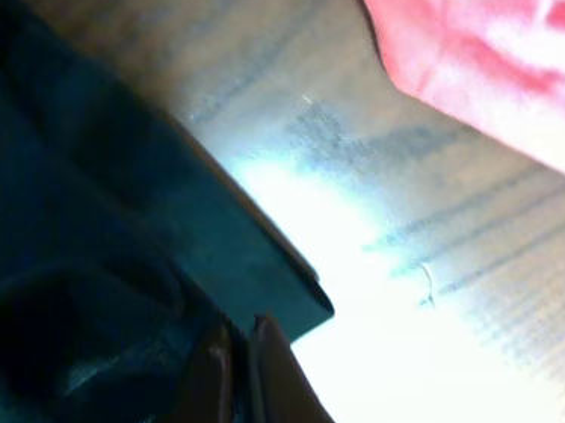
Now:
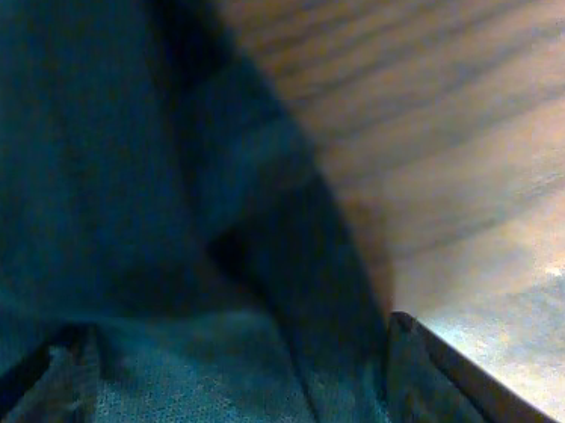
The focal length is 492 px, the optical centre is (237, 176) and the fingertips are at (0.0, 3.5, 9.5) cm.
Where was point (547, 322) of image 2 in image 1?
[317, 138]
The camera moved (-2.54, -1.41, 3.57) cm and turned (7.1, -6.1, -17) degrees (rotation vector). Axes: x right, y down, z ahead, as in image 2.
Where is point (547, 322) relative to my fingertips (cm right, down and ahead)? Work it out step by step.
In image 1: (317, 138)
Lens distortion: small
With the camera's turn undone = (317, 138) rotated by (-7.1, 6.1, 17) degrees = (370, 232)
Parallax in x = 370 − 547 = -177 px
Pixels from centre = 370 − 237 = 133 px
Depth = (focal length × move right − pixels from centre × move ahead) ÷ parallax = (492 × (-2.54) − 133 × 3.57) ÷ (-177) = (-1249.68 − 474.81) ÷ (-177) = -1724.49 ÷ (-177) = 9.7 cm
Right of the camera = (x − centre x) × depth ÷ focal length = (547 − 237) × 9.7 ÷ 492 = 6.1 cm
Down from the camera = (y − centre y) × depth ÷ focal length = (322 − 176) × 9.7 ÷ 492 = 2.9 cm
From the fingertips = (right, down, depth) − fingertips = (6.1, 2.9, 9.7) − (0.0, 3.5, 9.5) = (6.1, -0.6, 0.2) cm
If I closed now, would that point be between the fingertips? no
